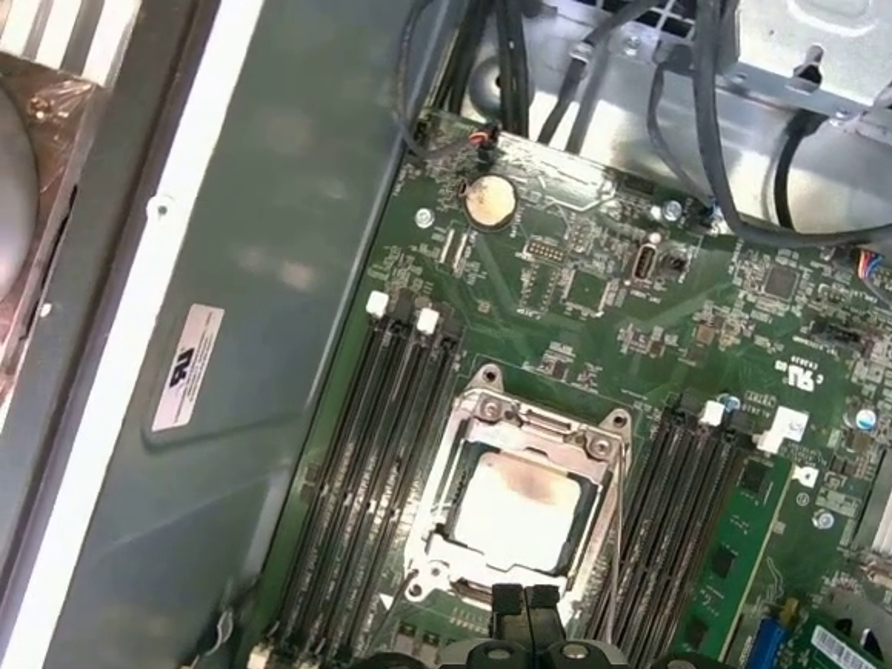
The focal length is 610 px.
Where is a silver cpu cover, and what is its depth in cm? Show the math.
Position in the image: (525, 480)
Opposite edges: (485, 604), (549, 411)
Size in pixels = √((549 − 485)² + (604 − 411)²) = 203 px
True size ≈ 8.3 cm
Depth = focal length × true size / size in pixels = 610 × 8.3 / 203 = 24.9 cm
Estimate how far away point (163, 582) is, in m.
0.169
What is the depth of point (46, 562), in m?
0.103
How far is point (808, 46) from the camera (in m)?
0.165
